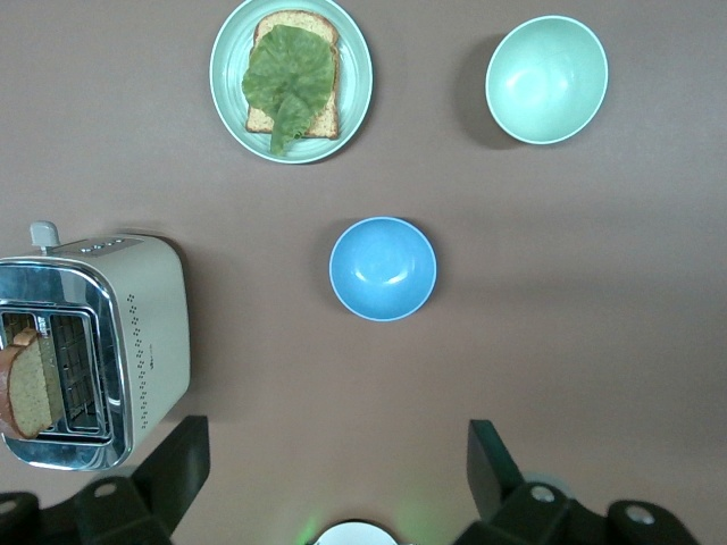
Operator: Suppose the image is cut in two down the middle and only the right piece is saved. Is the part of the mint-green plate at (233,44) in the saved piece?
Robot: no
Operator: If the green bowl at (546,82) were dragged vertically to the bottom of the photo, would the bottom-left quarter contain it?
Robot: no
